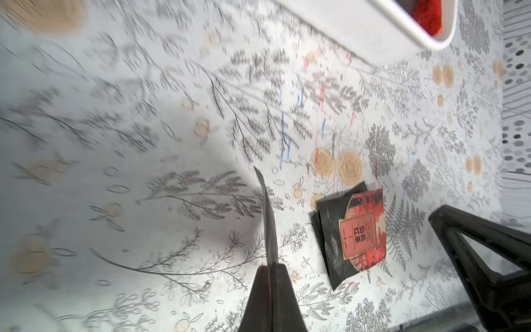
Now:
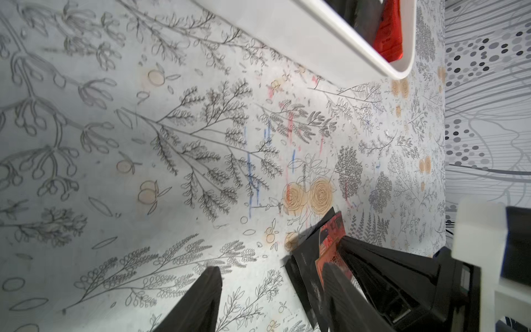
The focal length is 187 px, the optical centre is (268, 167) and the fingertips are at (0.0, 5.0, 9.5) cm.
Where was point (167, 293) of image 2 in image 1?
[209, 214]
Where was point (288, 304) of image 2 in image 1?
[311, 262]
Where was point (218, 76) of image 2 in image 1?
[261, 43]
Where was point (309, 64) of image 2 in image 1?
[343, 38]
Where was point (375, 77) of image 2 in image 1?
[410, 53]
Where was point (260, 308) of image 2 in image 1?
[284, 256]
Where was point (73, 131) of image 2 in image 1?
[156, 70]
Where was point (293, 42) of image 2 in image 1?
[328, 13]
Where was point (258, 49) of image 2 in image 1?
[297, 24]
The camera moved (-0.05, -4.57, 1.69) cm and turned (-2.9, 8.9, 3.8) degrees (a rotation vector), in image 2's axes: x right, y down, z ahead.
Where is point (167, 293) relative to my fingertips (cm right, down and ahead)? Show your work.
In image 1: (209, 214)
Lens distortion: small
Corrected for the turn = (209, 214) rotated by (2.9, -8.9, -3.8) degrees = (179, 212)
Disparity in y = 212 - 293 = -81 px
Pixels from centre = 212 - 167 = 45 px
Depth = (focal length * move down - pixels from centre * move ahead) / disparity = (187 * (-4.57) - 45 * 1.69) / (-81) = (-854.59 - 76.05) / (-81) = -930.64 / (-81) = 11.5 cm
Right of the camera ≈ -6.2 cm
Down from the camera ≈ 7.3 cm
Offset = (right, down, depth) - fingertips = (-6.2, 7.3, 11.5) - (0.0, 5.0, 9.5) = (-6.2, 2.3, 2.0) cm
Would the fingertips close on that exact spot? no
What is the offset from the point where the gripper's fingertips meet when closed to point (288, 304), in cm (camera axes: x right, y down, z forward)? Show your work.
In image 1: (311, 262)
Lens distortion: small
Corrected for the turn = (311, 262) rotated by (2.9, -8.9, -3.8) degrees = (286, 246)
Disparity in y = 246 - 304 = -58 px
Pixels from centre = 246 - 167 = 79 px
Depth = (focal length * move down - pixels from centre * move ahead) / disparity = (187 * (-4.57) - 79 * 1.69) / (-58) = (-854.59 - 133.51) / (-58) = -988.1 / (-58) = 17.0 cm
Right of the camera ≈ 1.8 cm
Down from the camera ≈ 11.7 cm
Offset = (right, down, depth) - fingertips = (1.8, 11.7, 17.0) - (0.0, 5.0, 9.5) = (1.8, 6.7, 7.5) cm
Would the fingertips close on that exact spot? no
